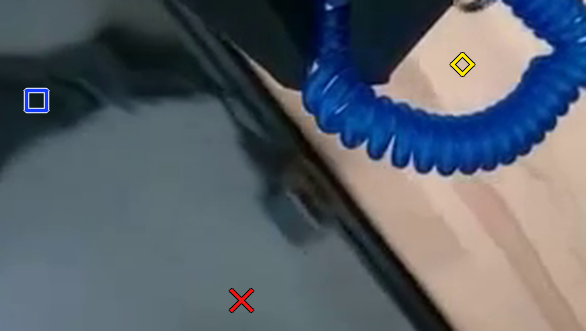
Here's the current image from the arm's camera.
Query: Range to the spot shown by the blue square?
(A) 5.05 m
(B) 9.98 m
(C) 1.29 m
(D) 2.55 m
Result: C
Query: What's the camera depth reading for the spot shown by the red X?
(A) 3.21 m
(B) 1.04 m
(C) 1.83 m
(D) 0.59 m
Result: C
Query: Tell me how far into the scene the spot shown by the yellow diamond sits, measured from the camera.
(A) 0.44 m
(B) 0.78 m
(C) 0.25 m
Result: A
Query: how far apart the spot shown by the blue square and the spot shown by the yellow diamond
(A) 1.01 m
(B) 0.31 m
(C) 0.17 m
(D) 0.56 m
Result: A
